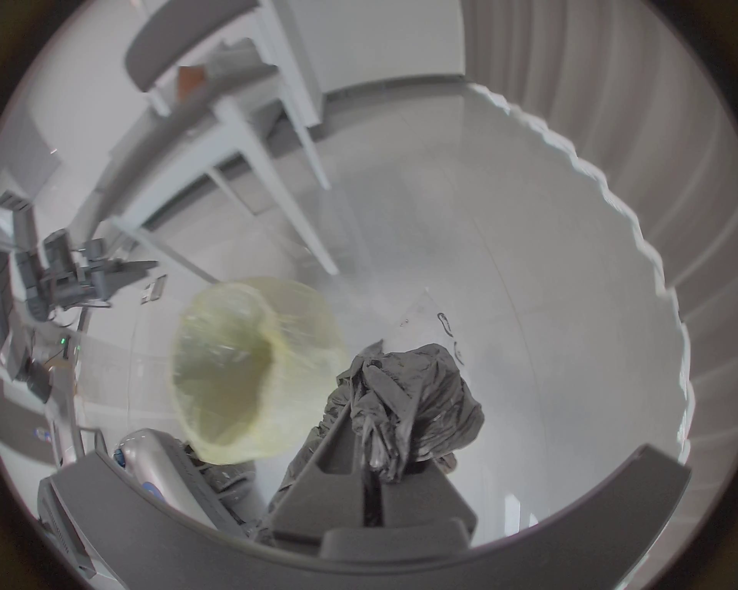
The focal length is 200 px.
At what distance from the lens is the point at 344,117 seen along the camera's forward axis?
948 mm

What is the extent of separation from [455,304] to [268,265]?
0.534 meters

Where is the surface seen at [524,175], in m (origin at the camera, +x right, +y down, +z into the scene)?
(0.550, -0.422, 0.515)

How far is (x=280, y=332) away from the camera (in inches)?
7.92

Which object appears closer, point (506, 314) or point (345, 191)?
point (506, 314)

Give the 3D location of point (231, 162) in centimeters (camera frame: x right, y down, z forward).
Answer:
(-91.1, -88.9, 101.0)

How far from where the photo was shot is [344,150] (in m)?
0.754

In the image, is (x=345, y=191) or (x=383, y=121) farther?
(x=383, y=121)

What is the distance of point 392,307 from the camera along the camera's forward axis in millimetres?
439

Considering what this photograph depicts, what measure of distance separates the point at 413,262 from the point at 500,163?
0.559m

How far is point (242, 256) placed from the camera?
24.49 inches

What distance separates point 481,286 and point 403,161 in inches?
21.22

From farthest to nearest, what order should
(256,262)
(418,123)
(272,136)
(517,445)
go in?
(272,136), (418,123), (256,262), (517,445)

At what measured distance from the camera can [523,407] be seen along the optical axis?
29.8 centimetres

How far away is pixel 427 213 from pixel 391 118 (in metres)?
0.772

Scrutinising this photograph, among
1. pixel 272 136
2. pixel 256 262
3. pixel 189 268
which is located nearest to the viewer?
pixel 189 268

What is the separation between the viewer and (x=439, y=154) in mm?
625

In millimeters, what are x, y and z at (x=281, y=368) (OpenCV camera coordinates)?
(-87, 73, 183)

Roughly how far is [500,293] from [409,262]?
22.5 cm

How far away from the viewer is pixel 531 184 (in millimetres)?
495

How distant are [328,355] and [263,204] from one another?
75.9 centimetres

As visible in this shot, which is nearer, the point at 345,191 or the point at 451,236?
the point at 451,236

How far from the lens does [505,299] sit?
0.389 m
